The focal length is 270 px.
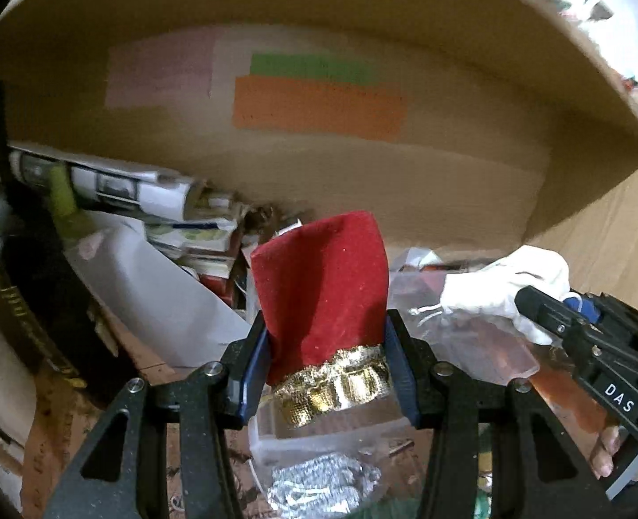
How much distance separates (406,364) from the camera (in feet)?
0.26

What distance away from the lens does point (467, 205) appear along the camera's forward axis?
1.235ft

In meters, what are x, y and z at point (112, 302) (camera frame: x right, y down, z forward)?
(-0.167, 0.036, 0.172)

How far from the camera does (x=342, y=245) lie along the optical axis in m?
0.12

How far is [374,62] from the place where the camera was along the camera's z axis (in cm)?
25.0

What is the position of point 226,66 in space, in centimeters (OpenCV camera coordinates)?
(-10.5, -21.1, 23.2)

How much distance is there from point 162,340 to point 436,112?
1.308 ft

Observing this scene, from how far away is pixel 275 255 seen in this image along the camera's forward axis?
0.331ft

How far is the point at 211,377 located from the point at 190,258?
18.5cm

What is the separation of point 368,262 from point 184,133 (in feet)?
0.90

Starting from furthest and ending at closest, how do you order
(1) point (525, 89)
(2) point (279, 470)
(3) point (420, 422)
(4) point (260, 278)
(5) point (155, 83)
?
(1) point (525, 89)
(5) point (155, 83)
(2) point (279, 470)
(4) point (260, 278)
(3) point (420, 422)

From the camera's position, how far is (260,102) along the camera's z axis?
26.4 cm

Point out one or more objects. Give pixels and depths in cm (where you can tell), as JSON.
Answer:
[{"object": "clear plastic tub", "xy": [330, 443]}, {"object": "red velvet pouch", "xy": [321, 285], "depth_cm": 11.5}, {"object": "silver mesh pouch", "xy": [321, 485]}]

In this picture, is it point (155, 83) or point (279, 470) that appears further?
point (155, 83)

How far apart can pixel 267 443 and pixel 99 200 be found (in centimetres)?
22.2

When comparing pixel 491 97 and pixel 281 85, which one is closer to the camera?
pixel 281 85

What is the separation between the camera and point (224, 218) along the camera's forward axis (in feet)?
0.81

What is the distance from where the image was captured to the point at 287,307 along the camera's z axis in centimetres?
10.6
